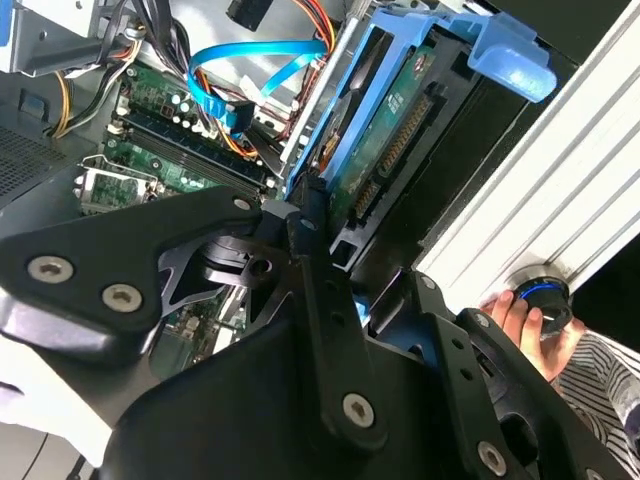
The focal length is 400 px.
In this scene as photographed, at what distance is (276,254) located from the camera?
108 mm

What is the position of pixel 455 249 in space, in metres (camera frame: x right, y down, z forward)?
(0.155, 0.013, 0.447)

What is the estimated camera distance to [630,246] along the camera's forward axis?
45.3 centimetres

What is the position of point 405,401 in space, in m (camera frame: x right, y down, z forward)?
(0.017, 0.032, 0.077)

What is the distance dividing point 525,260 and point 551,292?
0.144 ft

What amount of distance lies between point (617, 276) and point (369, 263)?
486 millimetres

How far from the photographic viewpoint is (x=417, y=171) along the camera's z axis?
11.8 cm

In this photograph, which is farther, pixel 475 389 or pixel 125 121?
pixel 125 121

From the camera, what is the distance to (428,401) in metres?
0.080

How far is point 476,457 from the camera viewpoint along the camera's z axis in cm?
6.5

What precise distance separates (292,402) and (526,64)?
91 mm

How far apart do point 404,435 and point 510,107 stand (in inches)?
3.39

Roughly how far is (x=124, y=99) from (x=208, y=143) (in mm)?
82

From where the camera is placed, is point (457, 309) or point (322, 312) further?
point (457, 309)

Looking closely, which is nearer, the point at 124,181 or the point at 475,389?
the point at 475,389

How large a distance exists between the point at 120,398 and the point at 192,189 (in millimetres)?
356

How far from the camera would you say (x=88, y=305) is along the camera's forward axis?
6.2 cm

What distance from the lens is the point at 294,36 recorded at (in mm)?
337

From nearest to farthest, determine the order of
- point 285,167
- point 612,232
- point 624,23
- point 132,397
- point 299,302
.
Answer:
point 132,397, point 299,302, point 285,167, point 624,23, point 612,232

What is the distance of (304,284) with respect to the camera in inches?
3.45

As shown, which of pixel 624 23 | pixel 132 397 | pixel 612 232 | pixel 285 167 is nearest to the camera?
pixel 132 397

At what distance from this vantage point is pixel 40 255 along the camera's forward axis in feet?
0.216

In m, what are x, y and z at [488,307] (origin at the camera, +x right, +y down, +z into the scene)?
(0.210, 0.085, 0.486)
